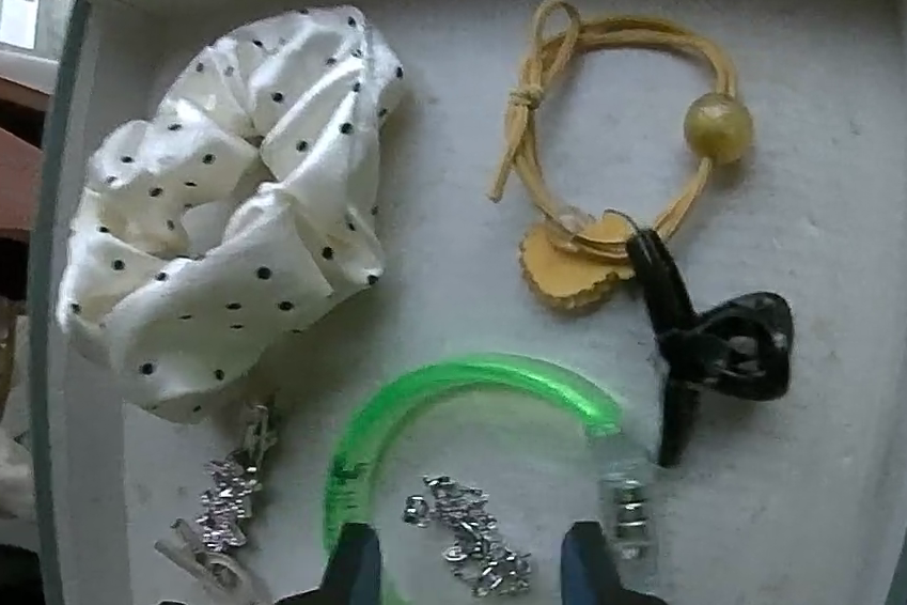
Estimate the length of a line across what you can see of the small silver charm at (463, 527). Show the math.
Actual size ≈ 3.2 cm
Opposite edges: (425, 486), (523, 592)
Size in pixels = √((523 - 425)² + (592 - 486)²) = 144 px
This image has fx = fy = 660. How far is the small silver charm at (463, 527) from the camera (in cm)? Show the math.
Depth = focal length × actual size / size in pixels = 660 × 3.2 / 144 = 14.7 cm
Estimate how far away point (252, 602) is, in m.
0.171
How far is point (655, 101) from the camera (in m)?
0.120
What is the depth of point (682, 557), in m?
0.126
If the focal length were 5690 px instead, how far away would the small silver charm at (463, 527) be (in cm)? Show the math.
Depth = focal length × actual size / size in pixels = 5690 × 3.2 / 144 = 126.4 cm
